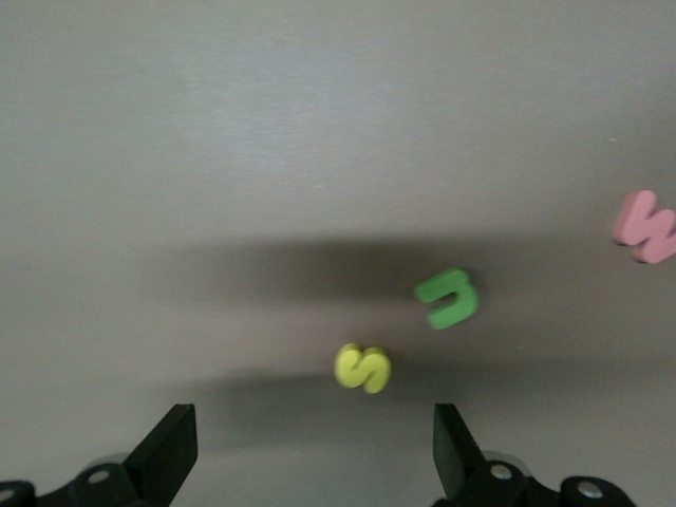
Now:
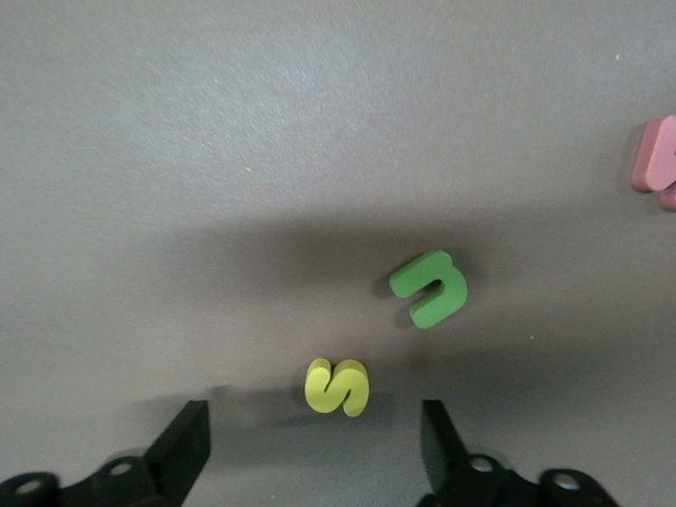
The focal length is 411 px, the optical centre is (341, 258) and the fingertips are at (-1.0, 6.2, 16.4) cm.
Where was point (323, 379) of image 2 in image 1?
[351, 360]
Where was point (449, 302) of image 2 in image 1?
[461, 311]
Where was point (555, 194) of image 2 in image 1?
[552, 237]
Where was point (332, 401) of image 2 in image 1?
[357, 379]
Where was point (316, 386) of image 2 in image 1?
[344, 365]
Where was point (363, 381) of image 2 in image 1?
[386, 365]
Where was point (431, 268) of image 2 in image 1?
[450, 283]
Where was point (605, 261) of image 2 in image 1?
[587, 294]
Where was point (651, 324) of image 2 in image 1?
[620, 349]
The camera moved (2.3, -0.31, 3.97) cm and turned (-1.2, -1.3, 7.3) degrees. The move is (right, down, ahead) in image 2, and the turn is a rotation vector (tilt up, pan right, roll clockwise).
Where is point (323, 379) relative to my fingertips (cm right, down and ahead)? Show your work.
In image 1: (351, 360)
Lens distortion: small
Corrected for the turn = (351, 360) rotated by (1.2, 1.3, -7.3) degrees = (373, 348)
Shift in x = 373 − 323 = 50 px
Pixels from centre = 373 − 341 = 32 px
Depth = (focal length × move right − pixels from centre × move ahead) / shift = (411 × 2.3 − 32 × 3.97) / 50 = (945.3 − 127.04) / 50 = 818.26 / 50 = 16.4 cm
Right of the camera = (x − centre x) × depth / focal length = (323 − 341) × 16.4 / 411 = -0.7 cm
Down from the camera = (y − centre y) × depth / focal length = (379 − 258) × 16.4 / 411 = 4.8 cm
From the fingertips = (right, down, depth) − fingertips = (-0.7, 4.8, 16.4) − (-1.0, 6.2, 16.4) = (0.3, -1.4, 0.0) cm
Would closing now pinch that exact spot? maybe
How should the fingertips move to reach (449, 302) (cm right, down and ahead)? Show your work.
In image 1: (461, 311)
Lens distortion: small
Corrected for the turn = (461, 311) rotated by (1.2, 1.3, -7.3) degrees = (476, 286)
Shift in x = 476 − 449 = 27 px
Pixels from centre = 476 − 341 = 135 px
Depth = (focal length × move right − pixels from centre × move ahead) / shift = (411 × 2.3 − 135 × 3.97) / 27 = (945.3 − 535.95) / 27 = 409.35 / 27 = 15.2 cm
Right of the camera = (x − centre x) × depth / focal length = (449 − 341) × 15.2 / 411 = 4.0 cm
Down from the camera = (y − centre y) × depth / focal length = (302 − 258) × 15.2 / 411 = 1.6 cm
From the fingertips = (right, down, depth) − fingertips = (4.0, 1.6, 15.2) − (-1.0, 6.2, 16.4) = (5.0, -4.6, -1.2) cm
Would closing now pinch that exact spot? no
